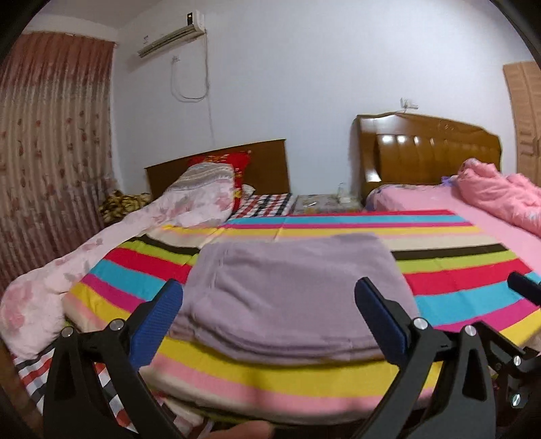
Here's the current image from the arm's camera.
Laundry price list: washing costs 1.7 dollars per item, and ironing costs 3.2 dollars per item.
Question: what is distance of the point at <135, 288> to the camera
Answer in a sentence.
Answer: Looking through the camera, the point at <135, 288> is about 1.2 feet away.

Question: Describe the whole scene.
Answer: This is a bedroom with pale walls, brown headboards and a long curtain on the left. A folded lilac garment lies on a multicoloured striped sheet in front of the gripper, with pinkish bedding on both sides. An air conditioner is mounted high on the wall.

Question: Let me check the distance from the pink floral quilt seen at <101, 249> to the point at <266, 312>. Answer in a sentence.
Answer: As the crow flies, the pink floral quilt seen at <101, 249> to the point at <266, 312> is 2.8 feet.

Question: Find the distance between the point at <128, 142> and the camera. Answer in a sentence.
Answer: In this image, the depth of the point at <128, 142> is roughly 6.2 feet.

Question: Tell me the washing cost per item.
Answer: 1.7 dollars

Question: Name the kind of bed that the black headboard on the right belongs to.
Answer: The headboard on the right is brown and wooden-looking, not black, and the kind of bed can't be told from here.

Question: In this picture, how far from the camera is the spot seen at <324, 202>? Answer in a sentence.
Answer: Relative to the camera, the spot seen at <324, 202> sits at a depth of 5.0 feet.

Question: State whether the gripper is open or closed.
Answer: It is open.

